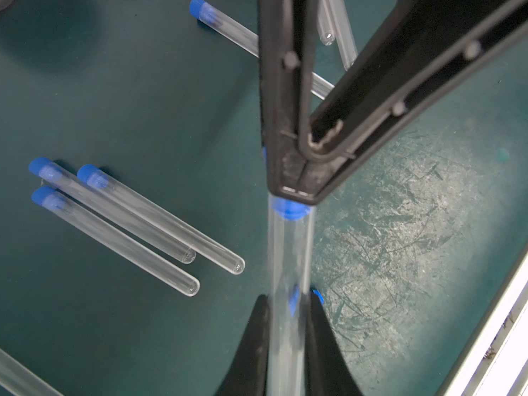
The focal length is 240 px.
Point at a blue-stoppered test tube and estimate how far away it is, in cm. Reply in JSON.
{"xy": [47, 197], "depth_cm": 20.4}
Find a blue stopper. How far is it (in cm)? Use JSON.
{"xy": [90, 174], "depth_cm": 20.2}
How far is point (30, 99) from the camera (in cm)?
21.4
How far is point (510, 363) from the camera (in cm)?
19.2
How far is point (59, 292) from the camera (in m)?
0.204
